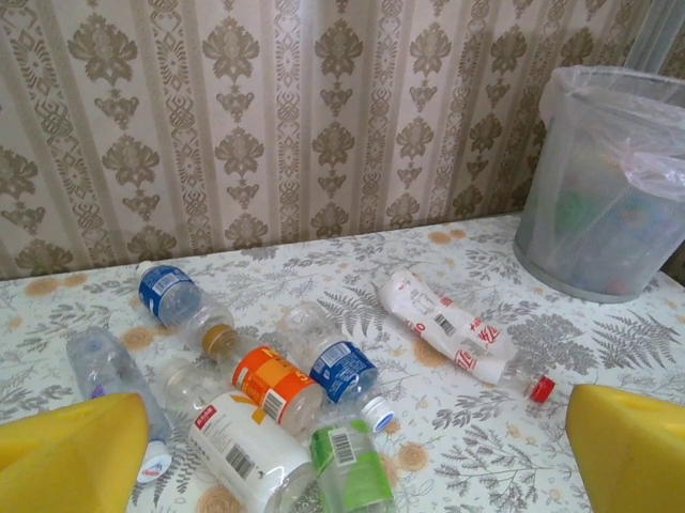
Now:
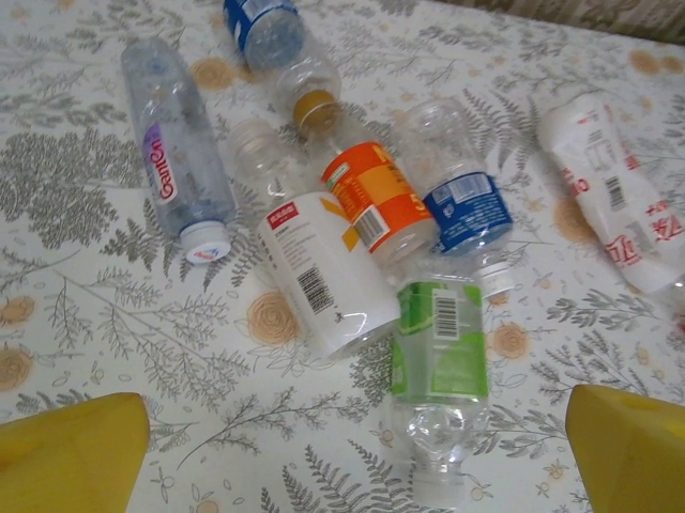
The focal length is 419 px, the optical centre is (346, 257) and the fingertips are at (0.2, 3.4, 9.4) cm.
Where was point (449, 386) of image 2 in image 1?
[358, 499]
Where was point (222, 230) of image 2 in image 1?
[161, 446]
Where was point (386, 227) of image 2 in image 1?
[283, 400]
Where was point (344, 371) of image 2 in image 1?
out of view
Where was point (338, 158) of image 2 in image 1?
[239, 365]
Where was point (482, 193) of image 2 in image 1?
[345, 355]
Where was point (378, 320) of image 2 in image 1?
[291, 467]
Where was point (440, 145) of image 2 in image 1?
[308, 333]
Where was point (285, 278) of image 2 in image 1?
[217, 463]
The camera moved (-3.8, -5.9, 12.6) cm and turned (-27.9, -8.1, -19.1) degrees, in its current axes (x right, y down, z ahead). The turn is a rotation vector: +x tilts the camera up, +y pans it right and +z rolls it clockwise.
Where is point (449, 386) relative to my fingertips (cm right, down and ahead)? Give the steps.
Same point in image 1: (358, 499)
Lens distortion: small
With the camera's turn undone = (358, 499) rotated by (27.9, 8.1, 19.1) degrees = (374, 277)
Parallax in y = 277 - 386 = -109 px
Pixels from centre = 277 - 257 = 20 px
Depth = (focal length * move down - pixels from centre * move ahead) / parallax = (419 * (-5.9) - 20 * 12.6) / (-109) = (-2472.1 - 252) / (-109) = -2724.1 / (-109) = 25.0 cm
Right of the camera = (x - centre x) * depth / focal length = (449 - 346) * 25.0 / 419 = 6.1 cm
Down from the camera = (y - centre y) * depth / focal length = (386 - 257) * 25.0 / 419 = 7.7 cm
From the fingertips = (right, down, depth) - fingertips = (6.1, 7.7, 25.0) - (0.2, 3.4, 9.4) = (5.9, 4.3, 15.6) cm
Between the fingers? no
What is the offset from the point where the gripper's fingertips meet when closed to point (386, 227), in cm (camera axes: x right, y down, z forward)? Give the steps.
Same point in image 1: (283, 400)
Lens distortion: small
With the camera's turn undone = (283, 400) rotated by (27.9, 8.1, 19.1) degrees = (336, 176)
Parallax in y = 176 - 227 = -51 px
Pixels from centre = 176 - 257 = -81 px
Depth = (focal length * move down - pixels from centre * move ahead) / parallax = (419 * (-5.9) - (-81) * 12.6) / (-51) = (-2472.1 - (-1020.6)) / (-51) = -1451.5 / (-51) = 28.5 cm
Right of the camera = (x - centre x) * depth / focal length = (386 - 346) * 28.5 / 419 = 2.7 cm
Down from the camera = (y - centre y) * depth / focal length = (227 - 257) * 28.5 / 419 = -2.0 cm
From the fingertips = (right, down, depth) - fingertips = (2.7, -2.0, 28.5) - (0.2, 3.4, 9.4) = (2.5, -5.4, 19.1) cm
Between the fingers? no
